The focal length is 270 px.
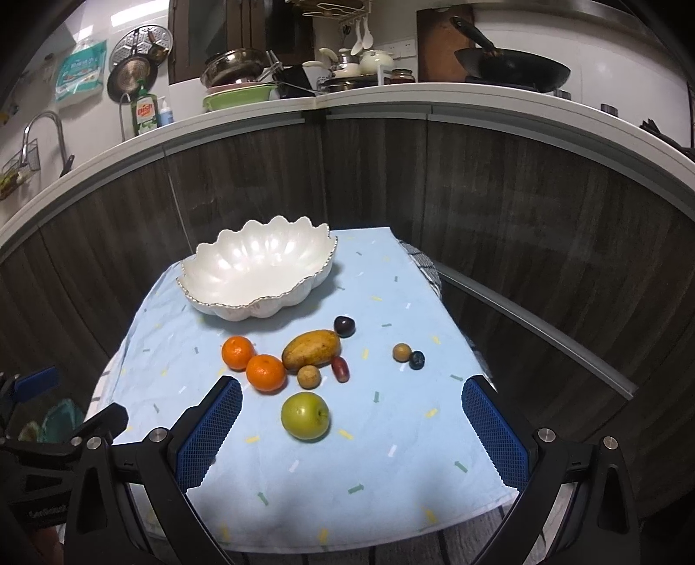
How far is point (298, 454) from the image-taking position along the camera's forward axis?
23.1 centimetres

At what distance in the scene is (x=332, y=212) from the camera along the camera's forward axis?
0.822 meters

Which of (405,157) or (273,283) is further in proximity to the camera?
(405,157)

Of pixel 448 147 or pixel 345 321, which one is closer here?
pixel 345 321

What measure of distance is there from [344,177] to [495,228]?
17.53 inches

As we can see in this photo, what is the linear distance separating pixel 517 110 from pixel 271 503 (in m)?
0.572

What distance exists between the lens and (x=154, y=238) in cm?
53.2

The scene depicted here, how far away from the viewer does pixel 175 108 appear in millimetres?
697

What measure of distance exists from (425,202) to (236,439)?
53.8cm

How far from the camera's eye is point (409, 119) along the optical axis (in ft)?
1.470

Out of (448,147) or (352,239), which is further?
(352,239)

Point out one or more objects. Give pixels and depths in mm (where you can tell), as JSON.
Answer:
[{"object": "mango", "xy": [311, 348], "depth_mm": 307}, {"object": "wok", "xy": [513, 69]}, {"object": "dark plum", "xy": [344, 326], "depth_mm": 351}, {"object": "light blue cloth", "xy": [391, 443], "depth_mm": 236}, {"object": "green apple", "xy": [304, 416], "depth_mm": 229}, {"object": "empty white scalloped bowl", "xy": [209, 270], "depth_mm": 467}]

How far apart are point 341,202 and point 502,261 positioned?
49.8cm

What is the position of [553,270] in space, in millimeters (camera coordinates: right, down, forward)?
(344, -50, 359)

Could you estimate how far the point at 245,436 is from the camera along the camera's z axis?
247 mm

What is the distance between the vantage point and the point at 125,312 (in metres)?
0.547

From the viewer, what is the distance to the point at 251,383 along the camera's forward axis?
28.2cm

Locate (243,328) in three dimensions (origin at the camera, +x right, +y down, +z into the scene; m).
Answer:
(-0.163, 0.044, 0.382)
